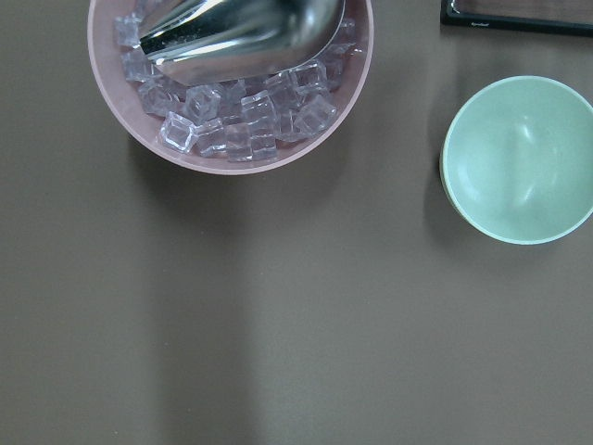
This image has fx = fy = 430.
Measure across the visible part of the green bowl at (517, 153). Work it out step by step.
True size ≈ 13.5 cm
Edges: (516, 77), (516, 243)
Size in pixels = 243 - 77 = 166 px
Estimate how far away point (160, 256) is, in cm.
40.1
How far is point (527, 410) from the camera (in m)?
0.406
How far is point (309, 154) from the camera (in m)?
0.402
